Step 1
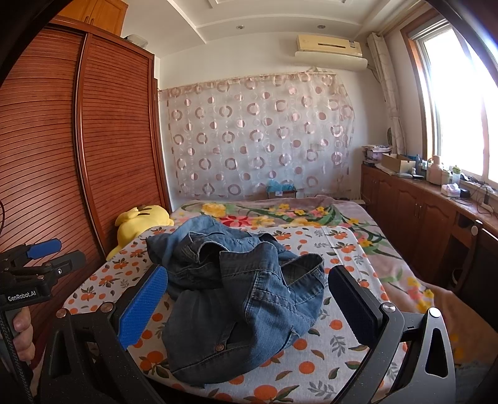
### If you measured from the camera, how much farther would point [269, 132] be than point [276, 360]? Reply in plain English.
Subtracting the depth of point [276, 360] from that of point [269, 132] gives 1.92 meters.

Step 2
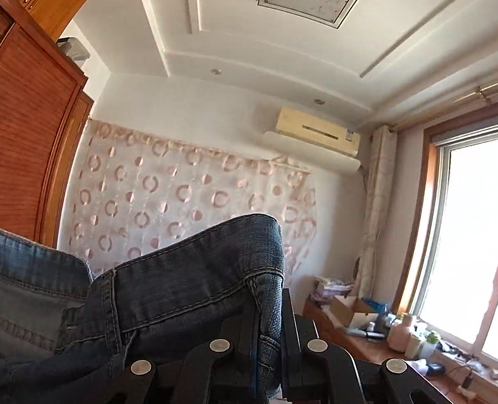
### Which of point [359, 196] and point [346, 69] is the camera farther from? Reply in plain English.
From the camera's viewpoint, the farther of point [359, 196] and point [346, 69] is point [359, 196].

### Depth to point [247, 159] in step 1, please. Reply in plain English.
Point [247, 159] in step 1 lies at roughly 2.18 meters from the camera.

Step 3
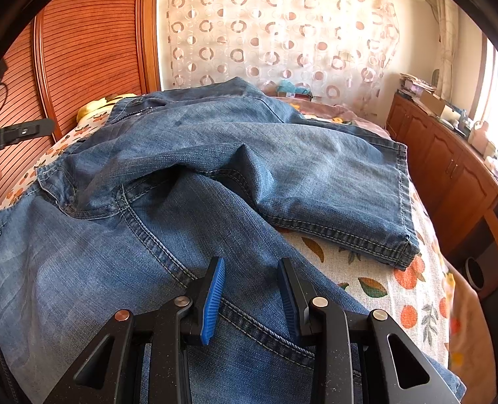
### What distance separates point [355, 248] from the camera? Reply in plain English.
Point [355, 248] appears at a camera distance of 0.16 meters.

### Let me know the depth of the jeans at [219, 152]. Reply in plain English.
The picture puts the jeans at [219, 152] at a depth of 0.18 meters.

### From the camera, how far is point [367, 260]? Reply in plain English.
Point [367, 260] sits 0.17 meters from the camera.

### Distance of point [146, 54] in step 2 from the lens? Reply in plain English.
In camera coordinates, point [146, 54] in step 2 has a depth of 1.94 meters.

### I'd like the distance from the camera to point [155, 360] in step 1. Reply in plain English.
The z-distance from the camera to point [155, 360] in step 1 is 0.14 meters.

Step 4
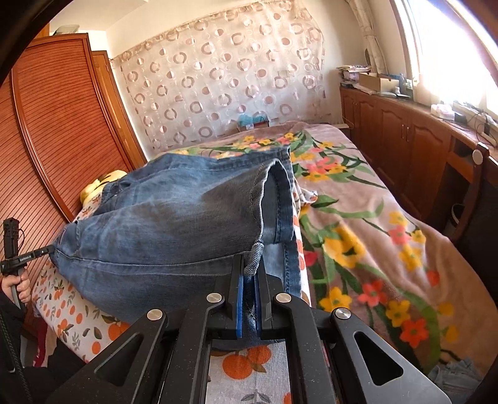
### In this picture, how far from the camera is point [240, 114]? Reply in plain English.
The distance between the lens and point [240, 114] is 1.88 meters.

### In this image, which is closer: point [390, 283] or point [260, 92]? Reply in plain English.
Of point [390, 283] and point [260, 92], nearest the camera position is point [390, 283].

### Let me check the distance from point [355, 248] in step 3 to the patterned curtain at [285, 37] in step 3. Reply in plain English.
The distance of point [355, 248] in step 3 from the patterned curtain at [285, 37] in step 3 is about 2.00 meters.

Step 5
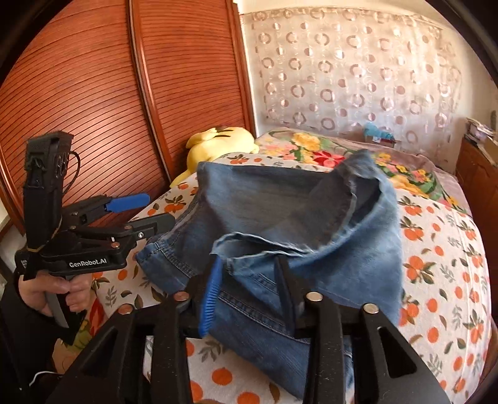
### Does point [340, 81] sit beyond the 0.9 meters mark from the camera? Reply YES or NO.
YES.

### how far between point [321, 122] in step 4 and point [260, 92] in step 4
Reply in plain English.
As the crow flies, point [321, 122] in step 4 to point [260, 92] in step 4 is 0.71 meters.

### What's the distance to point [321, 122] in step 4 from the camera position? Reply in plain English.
The z-distance from the camera to point [321, 122] in step 4 is 1.82 meters.

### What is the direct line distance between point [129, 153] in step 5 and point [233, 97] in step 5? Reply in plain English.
Point [129, 153] in step 5 and point [233, 97] in step 5 are 0.74 meters apart.

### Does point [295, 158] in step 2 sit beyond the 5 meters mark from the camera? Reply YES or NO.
NO.

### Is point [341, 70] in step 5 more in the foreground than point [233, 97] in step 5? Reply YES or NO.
NO.

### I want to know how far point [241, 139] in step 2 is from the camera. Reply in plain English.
Point [241, 139] in step 2 sits 2.37 meters from the camera.

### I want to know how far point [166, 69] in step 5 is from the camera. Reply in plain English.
From the look of it, point [166, 69] in step 5 is 0.66 meters from the camera.

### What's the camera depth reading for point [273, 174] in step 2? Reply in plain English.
Point [273, 174] in step 2 lies at roughly 2.36 meters from the camera.

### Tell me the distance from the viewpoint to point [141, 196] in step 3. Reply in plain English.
Looking through the camera, point [141, 196] in step 3 is about 0.17 meters away.

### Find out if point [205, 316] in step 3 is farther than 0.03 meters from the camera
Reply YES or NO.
YES.

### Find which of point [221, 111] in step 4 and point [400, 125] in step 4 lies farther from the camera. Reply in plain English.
As for point [221, 111] in step 4 and point [400, 125] in step 4, the farther away is point [221, 111] in step 4.

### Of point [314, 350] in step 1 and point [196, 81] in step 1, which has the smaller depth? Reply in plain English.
Comparing point [314, 350] in step 1 with point [196, 81] in step 1, the nearer to the camera is point [314, 350] in step 1.

